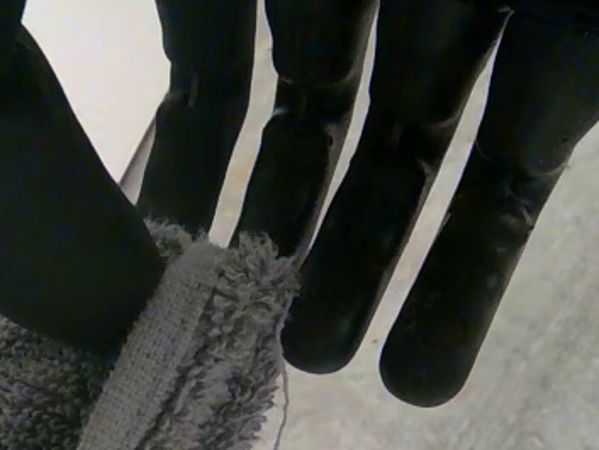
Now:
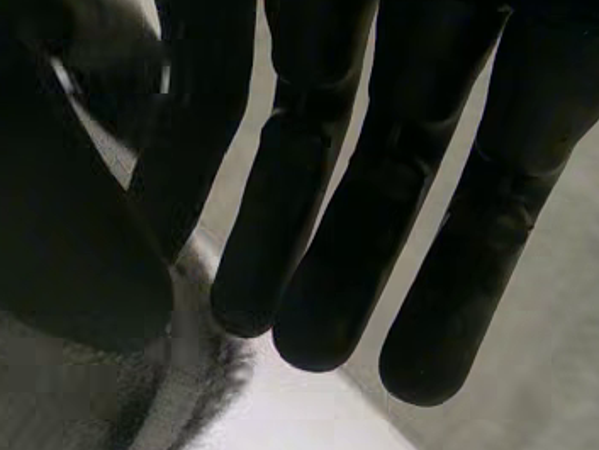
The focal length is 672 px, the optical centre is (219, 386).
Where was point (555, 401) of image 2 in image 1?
out of view
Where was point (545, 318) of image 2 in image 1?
out of view
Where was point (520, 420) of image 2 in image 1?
out of view
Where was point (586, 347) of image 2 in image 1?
out of view
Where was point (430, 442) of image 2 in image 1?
out of view
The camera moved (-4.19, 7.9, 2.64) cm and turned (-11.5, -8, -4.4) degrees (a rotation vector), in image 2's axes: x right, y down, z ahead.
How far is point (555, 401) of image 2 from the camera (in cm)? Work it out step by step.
Match in image 1: out of view, so can't triangulate
Depth by eye ~ 61.7 cm
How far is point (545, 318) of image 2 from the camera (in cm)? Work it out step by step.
Match in image 1: out of view, so can't triangulate
Depth by eye ~ 62.3 cm
